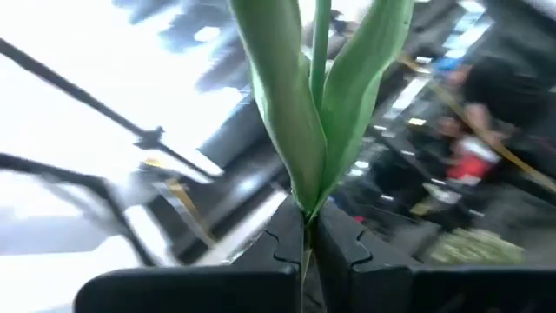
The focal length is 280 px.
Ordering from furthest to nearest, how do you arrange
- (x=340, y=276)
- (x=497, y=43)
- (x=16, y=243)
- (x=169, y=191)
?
(x=497, y=43) > (x=169, y=191) > (x=16, y=243) > (x=340, y=276)

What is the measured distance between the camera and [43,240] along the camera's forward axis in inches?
107.90

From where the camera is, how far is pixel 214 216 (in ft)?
11.904

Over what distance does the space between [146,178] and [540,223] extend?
4.200 metres

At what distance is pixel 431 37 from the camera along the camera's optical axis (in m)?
4.074

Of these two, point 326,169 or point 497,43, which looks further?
point 497,43

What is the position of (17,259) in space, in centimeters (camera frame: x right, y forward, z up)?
(-250.4, 262.2, -97.2)

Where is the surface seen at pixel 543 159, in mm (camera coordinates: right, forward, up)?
(2057, 2200, -26)

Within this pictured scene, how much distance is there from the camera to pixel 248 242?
141.14 inches

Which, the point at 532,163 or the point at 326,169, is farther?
the point at 532,163

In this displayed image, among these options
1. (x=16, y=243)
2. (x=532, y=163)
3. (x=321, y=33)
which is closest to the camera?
(x=321, y=33)

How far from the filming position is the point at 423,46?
4.061 metres

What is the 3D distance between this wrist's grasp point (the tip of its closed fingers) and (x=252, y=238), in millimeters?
3637

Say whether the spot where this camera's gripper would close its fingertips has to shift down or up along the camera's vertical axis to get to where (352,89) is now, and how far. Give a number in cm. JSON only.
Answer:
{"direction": "up", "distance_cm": 4.1}

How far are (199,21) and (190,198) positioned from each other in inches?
84.76

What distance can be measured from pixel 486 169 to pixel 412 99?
1.866 metres

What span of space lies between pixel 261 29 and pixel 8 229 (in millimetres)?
3541

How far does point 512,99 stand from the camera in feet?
6.985

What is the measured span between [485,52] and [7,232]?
19.331ft

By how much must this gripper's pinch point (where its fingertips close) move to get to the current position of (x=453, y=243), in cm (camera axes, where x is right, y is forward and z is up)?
(41.4, 58.5, -20.0)

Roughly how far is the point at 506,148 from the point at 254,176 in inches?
107.21

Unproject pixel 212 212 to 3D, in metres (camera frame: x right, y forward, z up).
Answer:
(-0.921, 3.641, -0.729)

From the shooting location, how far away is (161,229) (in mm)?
3505

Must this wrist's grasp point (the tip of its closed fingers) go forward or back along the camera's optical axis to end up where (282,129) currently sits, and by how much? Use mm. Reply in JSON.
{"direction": "back", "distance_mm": 24}

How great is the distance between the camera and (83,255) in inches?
116.94

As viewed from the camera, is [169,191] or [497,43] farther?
[497,43]

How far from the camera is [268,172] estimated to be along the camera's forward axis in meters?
3.816
